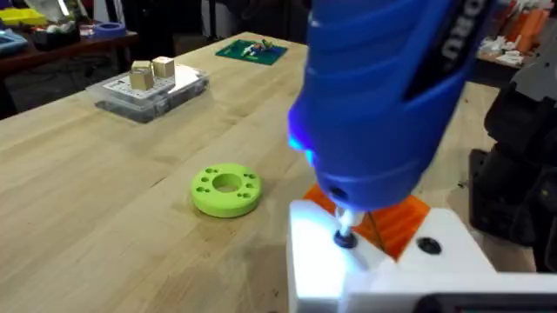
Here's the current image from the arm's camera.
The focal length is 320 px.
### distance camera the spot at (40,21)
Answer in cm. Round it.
112 cm

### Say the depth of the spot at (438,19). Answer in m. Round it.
0.08 m

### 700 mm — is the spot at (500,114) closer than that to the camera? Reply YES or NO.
YES

